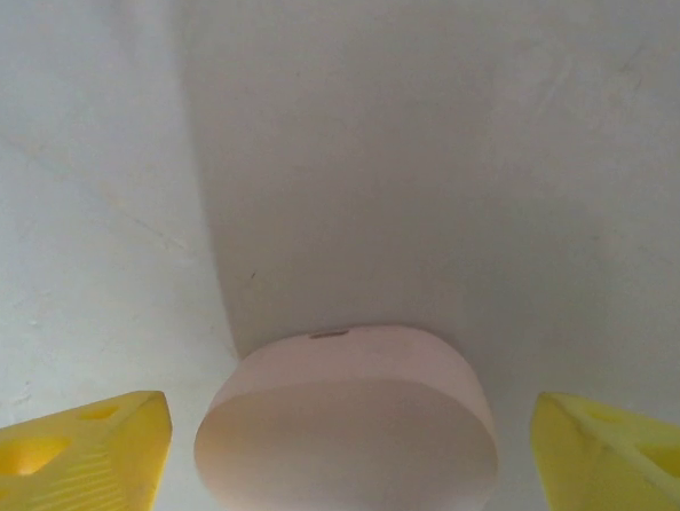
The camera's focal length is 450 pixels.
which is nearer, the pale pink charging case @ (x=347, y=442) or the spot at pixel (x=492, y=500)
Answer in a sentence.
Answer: From the camera's viewpoint, the closer of the pale pink charging case @ (x=347, y=442) and the spot at pixel (x=492, y=500) is the pale pink charging case @ (x=347, y=442).
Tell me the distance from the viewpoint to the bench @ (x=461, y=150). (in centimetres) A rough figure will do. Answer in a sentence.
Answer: The bench @ (x=461, y=150) lies at roughly 8 centimetres from the camera.
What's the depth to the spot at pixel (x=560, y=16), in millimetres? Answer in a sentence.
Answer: In camera coordinates, the spot at pixel (x=560, y=16) has a depth of 74 millimetres.
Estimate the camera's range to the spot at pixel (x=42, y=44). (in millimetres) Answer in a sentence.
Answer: The distance between the lens and the spot at pixel (x=42, y=44) is 88 millimetres.
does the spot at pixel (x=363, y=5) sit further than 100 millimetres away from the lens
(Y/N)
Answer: N
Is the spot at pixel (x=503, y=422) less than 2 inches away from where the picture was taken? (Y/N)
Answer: N
